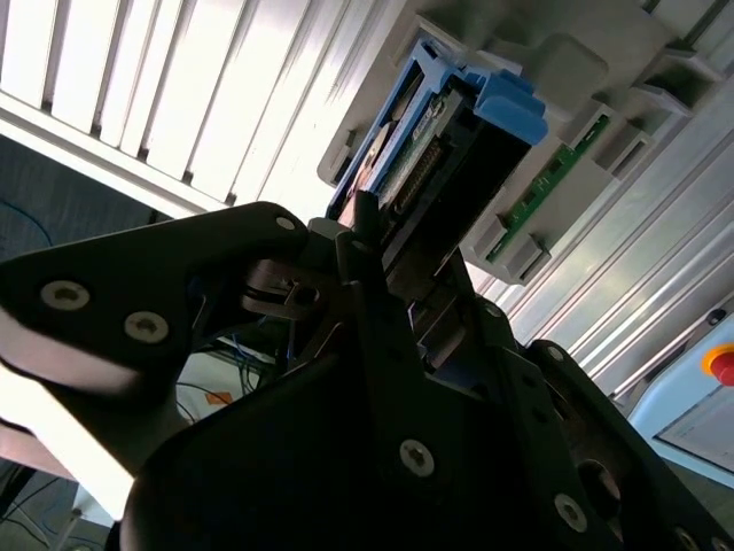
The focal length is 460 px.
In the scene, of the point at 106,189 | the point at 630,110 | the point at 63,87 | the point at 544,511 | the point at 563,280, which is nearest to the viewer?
the point at 544,511

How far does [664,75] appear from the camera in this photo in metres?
0.304

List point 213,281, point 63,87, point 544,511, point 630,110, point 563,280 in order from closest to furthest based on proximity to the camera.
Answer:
point 544,511, point 213,281, point 630,110, point 63,87, point 563,280

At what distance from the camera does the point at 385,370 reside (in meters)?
0.081

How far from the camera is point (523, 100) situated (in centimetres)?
11.0

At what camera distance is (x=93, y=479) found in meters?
0.068

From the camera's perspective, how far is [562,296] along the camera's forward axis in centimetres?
42.1

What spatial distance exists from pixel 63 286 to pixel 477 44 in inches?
12.49

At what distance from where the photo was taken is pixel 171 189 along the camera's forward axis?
1.275 feet

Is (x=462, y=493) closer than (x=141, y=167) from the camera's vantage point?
Yes

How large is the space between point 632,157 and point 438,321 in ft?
0.904

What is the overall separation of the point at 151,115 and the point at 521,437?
376 mm

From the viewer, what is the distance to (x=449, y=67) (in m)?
0.150

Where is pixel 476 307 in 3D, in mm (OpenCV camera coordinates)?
(30, 9, 125)

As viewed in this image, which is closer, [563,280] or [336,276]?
[336,276]

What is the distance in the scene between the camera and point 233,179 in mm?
382

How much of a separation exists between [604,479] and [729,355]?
391 millimetres

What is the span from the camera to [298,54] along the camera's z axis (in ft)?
1.083

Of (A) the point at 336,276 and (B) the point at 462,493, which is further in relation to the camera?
(A) the point at 336,276

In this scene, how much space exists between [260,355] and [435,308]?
1.210 meters

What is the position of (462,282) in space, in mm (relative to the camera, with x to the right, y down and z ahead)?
(28, 3, 133)

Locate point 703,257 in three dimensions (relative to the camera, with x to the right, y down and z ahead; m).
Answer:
(0.296, -0.013, 0.394)
